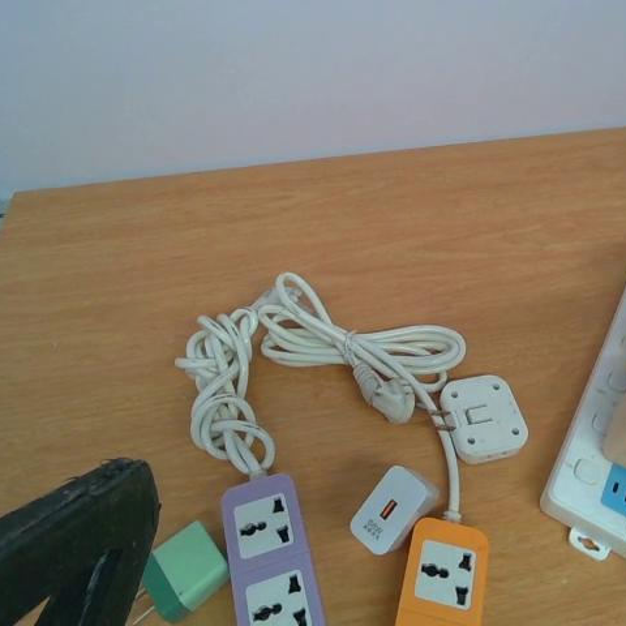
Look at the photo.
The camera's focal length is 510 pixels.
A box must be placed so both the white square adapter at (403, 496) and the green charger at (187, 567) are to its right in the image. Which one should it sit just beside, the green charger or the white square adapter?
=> the green charger
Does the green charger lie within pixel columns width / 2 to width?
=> no
